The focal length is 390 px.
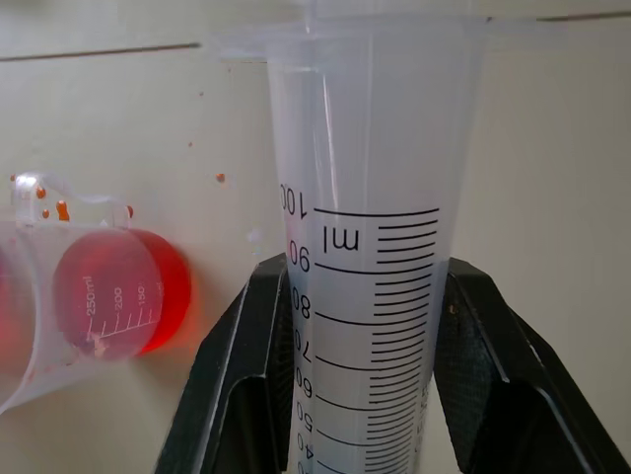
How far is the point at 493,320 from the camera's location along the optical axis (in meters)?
0.065

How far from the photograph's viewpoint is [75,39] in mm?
224

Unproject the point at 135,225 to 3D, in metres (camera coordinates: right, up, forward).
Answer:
(-0.096, 0.005, 0.211)

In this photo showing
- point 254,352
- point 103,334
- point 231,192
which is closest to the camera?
point 254,352

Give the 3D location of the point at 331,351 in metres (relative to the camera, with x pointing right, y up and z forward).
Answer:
(0.004, -0.022, 0.076)

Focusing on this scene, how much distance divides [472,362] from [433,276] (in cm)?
1.6

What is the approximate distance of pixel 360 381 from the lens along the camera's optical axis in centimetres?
7.7

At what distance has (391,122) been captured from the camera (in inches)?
2.41

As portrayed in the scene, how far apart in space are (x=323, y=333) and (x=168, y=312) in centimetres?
14.0

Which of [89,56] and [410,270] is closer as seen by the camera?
[410,270]

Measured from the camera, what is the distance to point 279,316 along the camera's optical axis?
2.64 inches

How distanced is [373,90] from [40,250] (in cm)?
13.8

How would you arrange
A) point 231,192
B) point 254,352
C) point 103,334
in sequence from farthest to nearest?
point 231,192, point 103,334, point 254,352

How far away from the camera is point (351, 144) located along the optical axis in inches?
2.46

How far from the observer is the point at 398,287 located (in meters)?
0.069

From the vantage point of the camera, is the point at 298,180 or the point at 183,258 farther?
the point at 183,258

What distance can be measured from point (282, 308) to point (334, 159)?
28mm

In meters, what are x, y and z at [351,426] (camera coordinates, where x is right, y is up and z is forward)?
(0.008, -0.040, 0.082)

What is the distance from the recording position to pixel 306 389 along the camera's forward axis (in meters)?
0.083

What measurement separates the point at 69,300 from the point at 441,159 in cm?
14.2

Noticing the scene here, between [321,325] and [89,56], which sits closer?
[321,325]

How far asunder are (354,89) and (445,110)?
0.049 ft

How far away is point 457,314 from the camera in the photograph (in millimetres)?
73
